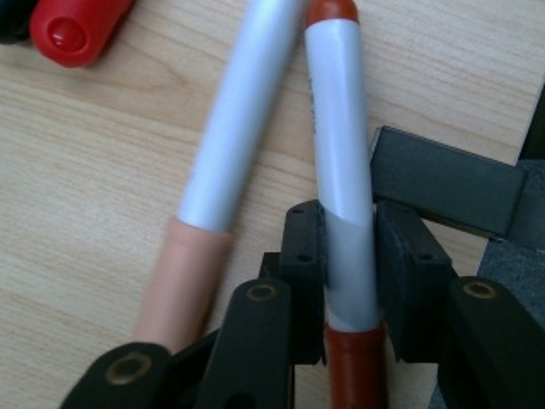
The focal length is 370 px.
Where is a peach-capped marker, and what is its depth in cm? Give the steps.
Pixel: (230, 144)
Opposite edges: (194, 161), (246, 178)
Size in the image = √((246 - 194)² + (178 - 161)²) = 55 px
Physical size ≈ 1.5 cm
Distance from the camera = focal length · physical size / size in the image = 370 · 1.5 / 55 = 10.1 cm
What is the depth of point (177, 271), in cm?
10.3
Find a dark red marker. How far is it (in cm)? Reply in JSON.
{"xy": [343, 154], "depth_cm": 8.2}
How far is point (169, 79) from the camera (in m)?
0.111
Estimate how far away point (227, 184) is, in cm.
10.4
